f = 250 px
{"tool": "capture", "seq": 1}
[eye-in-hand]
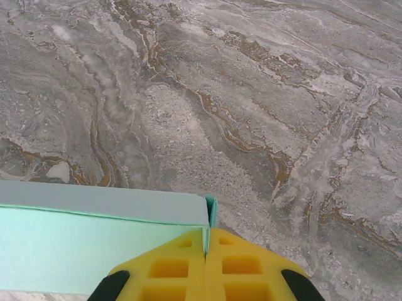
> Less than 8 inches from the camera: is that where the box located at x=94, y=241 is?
Yes.
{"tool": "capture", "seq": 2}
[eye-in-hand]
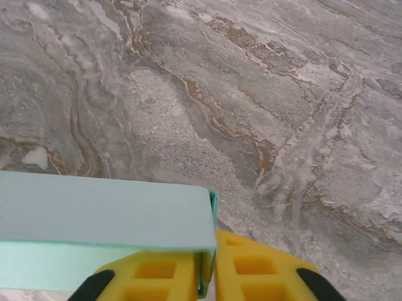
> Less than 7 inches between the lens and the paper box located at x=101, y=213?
Yes.
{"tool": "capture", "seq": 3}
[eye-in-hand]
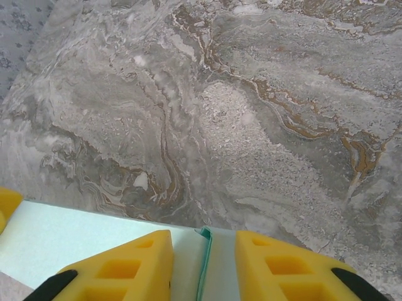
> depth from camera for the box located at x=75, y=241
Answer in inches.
5.1
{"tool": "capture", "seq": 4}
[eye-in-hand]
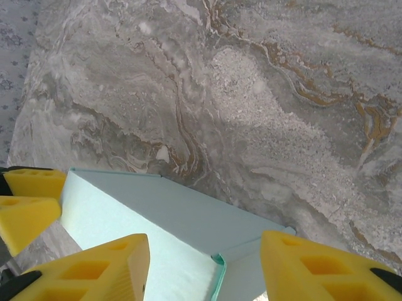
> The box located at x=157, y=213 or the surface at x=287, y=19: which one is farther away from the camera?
surface at x=287, y=19
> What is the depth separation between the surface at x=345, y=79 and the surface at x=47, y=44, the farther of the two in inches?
14.1
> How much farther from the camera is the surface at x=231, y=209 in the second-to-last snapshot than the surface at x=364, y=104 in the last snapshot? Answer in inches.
1.2
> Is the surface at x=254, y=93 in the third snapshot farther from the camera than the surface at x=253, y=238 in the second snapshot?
Yes.
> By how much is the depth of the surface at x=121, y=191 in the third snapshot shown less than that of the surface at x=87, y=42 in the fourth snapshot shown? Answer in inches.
6.0
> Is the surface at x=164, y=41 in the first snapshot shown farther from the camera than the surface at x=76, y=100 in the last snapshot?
No.
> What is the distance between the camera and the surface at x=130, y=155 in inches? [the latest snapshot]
12.3
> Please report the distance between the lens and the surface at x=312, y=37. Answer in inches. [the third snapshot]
8.5
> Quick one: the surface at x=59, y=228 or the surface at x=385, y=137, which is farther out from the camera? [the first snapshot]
surface at x=385, y=137
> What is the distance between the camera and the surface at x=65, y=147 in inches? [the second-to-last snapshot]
14.2
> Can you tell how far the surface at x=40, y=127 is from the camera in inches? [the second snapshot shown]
8.5
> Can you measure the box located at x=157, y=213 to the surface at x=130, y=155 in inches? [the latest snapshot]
7.1
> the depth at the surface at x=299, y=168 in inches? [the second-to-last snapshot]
7.2
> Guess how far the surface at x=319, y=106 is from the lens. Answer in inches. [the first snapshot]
10.1
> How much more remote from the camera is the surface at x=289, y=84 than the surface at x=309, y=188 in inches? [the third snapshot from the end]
1.8
